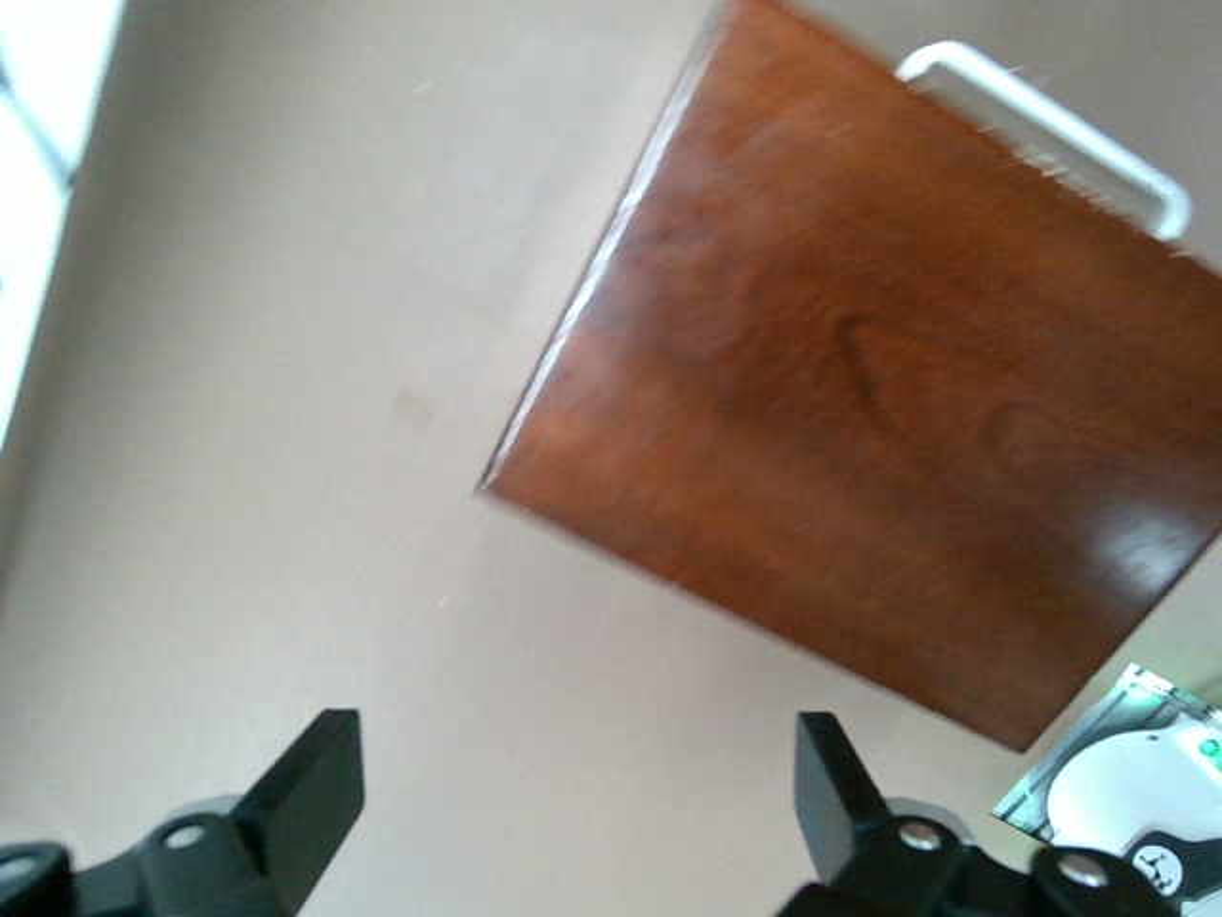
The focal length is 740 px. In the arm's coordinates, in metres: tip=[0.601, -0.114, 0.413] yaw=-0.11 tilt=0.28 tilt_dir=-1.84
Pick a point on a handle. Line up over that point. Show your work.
Handle: at (961, 58)
Going straight down, the gripper lands at: (614, 436)
Offset right in the picture ≈ 0.165 m
Offset up in the picture ≈ 0.170 m
Picture right, in the arm's axes = (cos(yaw), sin(yaw)) = (cos(-0.11), sin(-0.11)) = (0.994, -0.110)
Picture up, in the arm's axes = (-sin(yaw), cos(yaw)) = (0.110, 0.994)
Move = offset right × picture right + offset up × picture up = 0.165 × (0.994, -0.110) + 0.170 × (0.110, 0.994) = (0.183, 0.151) m
Goal = tip + move = (0.601, -0.114) + (0.183, 0.151) = (0.784, 0.037) m
Distance to move = √(0.183² + 0.151²) = 0.237 m
Lined up before moving (within 0.02 m)? 0.237 ≥ 0.02, so no
